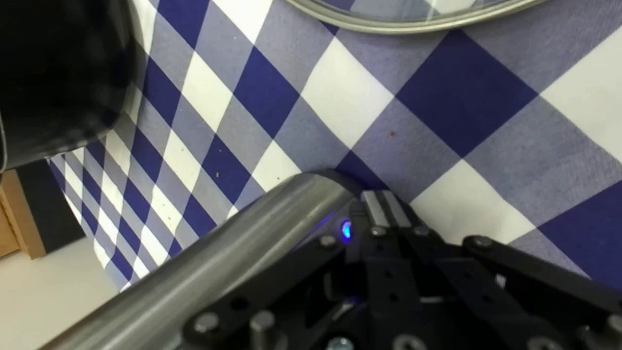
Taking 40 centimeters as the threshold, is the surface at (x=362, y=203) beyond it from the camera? Nope.
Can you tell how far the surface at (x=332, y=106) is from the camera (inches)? About 8.2 inches.
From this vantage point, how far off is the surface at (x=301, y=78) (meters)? About 0.214 meters.
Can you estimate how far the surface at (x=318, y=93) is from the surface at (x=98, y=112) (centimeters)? About 20.8 centimeters.
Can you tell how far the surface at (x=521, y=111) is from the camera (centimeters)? About 15.2 centimeters.
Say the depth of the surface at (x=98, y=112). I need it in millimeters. About 304 millimeters.
